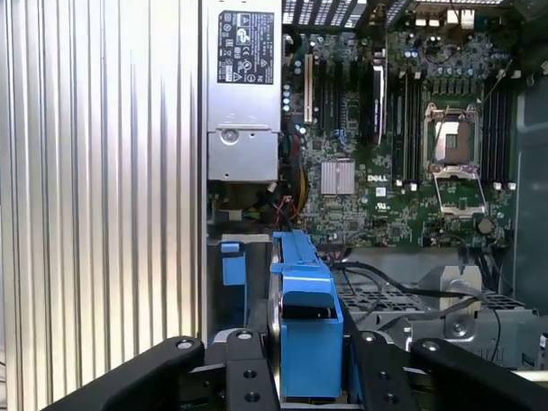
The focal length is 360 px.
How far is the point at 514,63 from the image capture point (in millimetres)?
477

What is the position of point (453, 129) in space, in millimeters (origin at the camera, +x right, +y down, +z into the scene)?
(242, -102, 478)

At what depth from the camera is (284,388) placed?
0.12 meters

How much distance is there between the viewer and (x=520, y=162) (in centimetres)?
47.8

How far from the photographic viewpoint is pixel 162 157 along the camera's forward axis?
487 mm

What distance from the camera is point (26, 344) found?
49.0 cm

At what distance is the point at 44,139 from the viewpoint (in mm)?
483

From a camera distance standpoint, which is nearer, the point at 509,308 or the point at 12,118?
the point at 509,308

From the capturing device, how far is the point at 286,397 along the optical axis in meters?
0.12

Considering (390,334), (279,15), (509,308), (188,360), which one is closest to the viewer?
(188,360)

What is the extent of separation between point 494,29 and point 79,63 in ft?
1.81

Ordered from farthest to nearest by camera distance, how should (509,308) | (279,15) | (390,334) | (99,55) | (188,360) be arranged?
(99,55) > (509,308) > (390,334) > (279,15) > (188,360)

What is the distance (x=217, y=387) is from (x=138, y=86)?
46.6cm

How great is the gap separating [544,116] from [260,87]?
1.213ft

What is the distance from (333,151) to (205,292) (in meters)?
0.26

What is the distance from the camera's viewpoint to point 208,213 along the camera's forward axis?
345 mm

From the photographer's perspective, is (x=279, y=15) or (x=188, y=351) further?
(x=279, y=15)

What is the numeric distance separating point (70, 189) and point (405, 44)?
49.0cm

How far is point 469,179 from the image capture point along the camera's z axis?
484 mm

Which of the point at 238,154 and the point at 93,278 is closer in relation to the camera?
the point at 238,154

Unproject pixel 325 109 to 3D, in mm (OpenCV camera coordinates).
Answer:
(68, -126, 470)

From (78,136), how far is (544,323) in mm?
602

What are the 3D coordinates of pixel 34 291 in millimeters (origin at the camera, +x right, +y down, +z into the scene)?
(-335, 121, 490)
